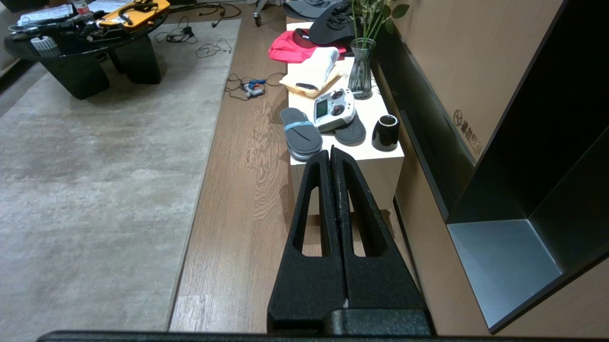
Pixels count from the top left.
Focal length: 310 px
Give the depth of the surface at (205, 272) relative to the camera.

118.9 cm

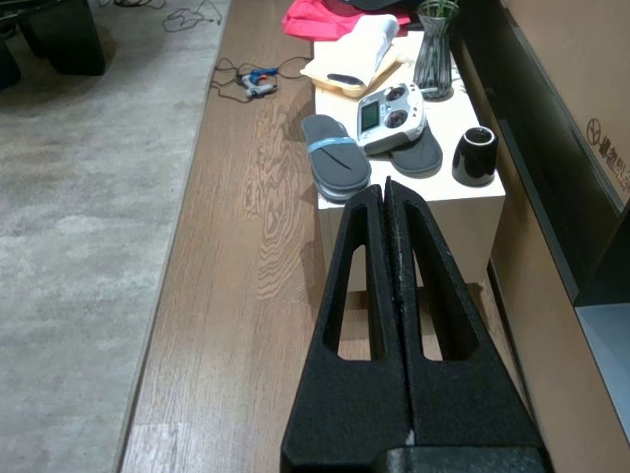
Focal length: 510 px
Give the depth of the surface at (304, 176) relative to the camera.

166.7 cm

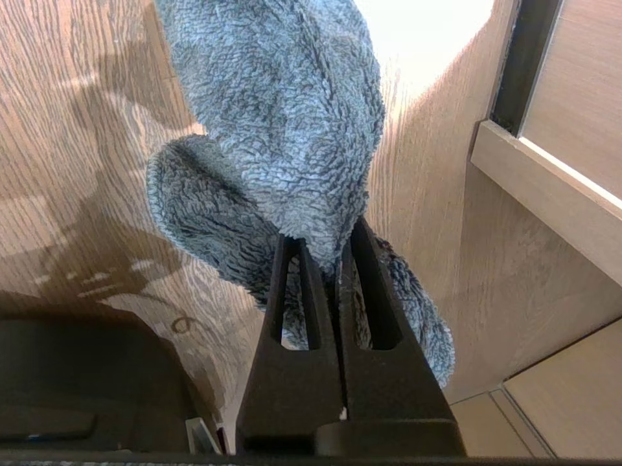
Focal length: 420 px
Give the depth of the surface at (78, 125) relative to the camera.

37.6 cm

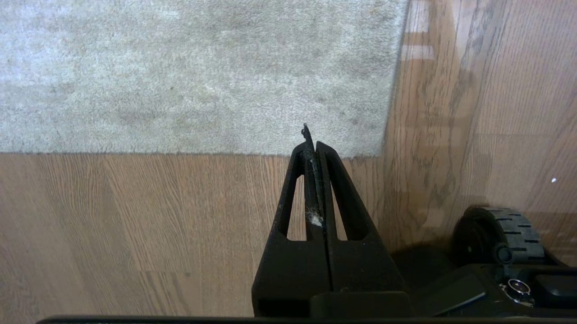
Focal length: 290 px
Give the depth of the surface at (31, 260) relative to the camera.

65.5 cm

